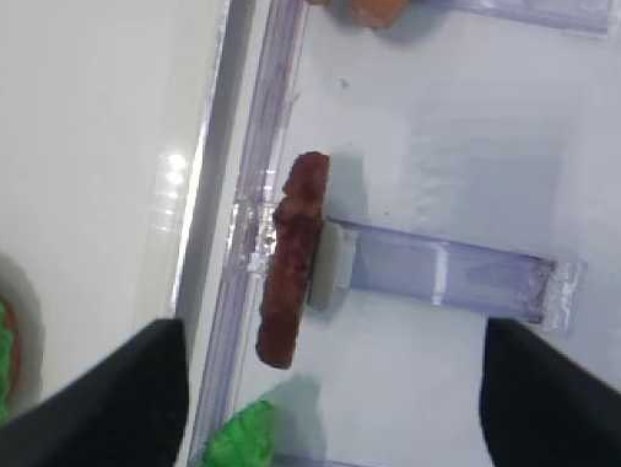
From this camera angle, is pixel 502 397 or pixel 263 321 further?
pixel 263 321

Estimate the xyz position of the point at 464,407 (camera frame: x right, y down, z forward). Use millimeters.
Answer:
(81, 91, 311)

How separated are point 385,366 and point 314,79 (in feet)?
0.50

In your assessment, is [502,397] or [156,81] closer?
[502,397]

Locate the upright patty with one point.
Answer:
(290, 278)

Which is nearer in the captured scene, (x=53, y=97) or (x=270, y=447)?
(x=270, y=447)

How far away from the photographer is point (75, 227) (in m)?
0.31

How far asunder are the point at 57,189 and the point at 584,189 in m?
0.27

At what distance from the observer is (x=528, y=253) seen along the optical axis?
0.993 feet

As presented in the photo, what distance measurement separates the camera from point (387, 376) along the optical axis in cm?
31.2

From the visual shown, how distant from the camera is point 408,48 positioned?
0.30m

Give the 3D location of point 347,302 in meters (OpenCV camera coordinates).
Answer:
(0.019, 0.036, 0.309)

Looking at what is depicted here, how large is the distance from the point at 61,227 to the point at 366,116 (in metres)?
0.16

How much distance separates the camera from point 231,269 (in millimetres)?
309

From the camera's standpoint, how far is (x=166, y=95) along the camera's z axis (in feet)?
0.99

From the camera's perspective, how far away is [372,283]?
0.31m

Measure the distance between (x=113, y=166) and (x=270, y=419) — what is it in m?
0.15

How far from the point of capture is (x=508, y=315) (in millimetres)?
306
